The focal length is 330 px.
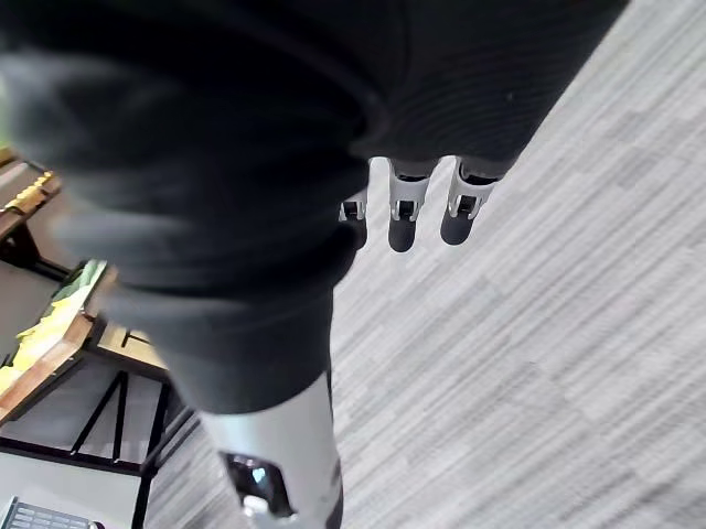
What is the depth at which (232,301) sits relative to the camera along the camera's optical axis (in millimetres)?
63

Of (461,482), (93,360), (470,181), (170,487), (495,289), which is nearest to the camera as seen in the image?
(470,181)

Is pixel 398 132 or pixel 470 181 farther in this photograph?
pixel 470 181

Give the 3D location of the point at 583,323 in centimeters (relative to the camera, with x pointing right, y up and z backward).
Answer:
(37.5, -7.2, -52.2)

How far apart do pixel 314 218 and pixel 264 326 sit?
0.079 feet

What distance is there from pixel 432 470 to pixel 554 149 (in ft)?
2.296

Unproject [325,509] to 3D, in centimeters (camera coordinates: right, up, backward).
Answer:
(-0.5, -6.7, -9.6)

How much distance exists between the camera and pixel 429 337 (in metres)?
0.730

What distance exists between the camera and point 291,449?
8.3 cm

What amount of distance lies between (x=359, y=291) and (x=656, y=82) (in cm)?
79.6

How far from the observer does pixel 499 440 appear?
530 millimetres

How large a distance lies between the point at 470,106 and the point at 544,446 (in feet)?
1.852

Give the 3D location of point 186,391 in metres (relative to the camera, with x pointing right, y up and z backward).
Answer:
(-0.037, -0.027, -0.078)

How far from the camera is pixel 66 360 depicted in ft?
3.335

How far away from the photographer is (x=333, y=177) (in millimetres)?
65

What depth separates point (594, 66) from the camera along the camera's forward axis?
2.460 feet

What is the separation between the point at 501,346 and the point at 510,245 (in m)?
0.220

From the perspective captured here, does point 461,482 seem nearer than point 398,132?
No

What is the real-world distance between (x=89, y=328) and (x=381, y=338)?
0.925 metres

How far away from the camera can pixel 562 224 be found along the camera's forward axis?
0.626m

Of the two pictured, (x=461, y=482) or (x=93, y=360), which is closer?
(x=461, y=482)

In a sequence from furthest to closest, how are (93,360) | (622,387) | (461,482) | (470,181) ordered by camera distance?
1. (93,360)
2. (461,482)
3. (622,387)
4. (470,181)

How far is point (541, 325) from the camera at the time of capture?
567mm
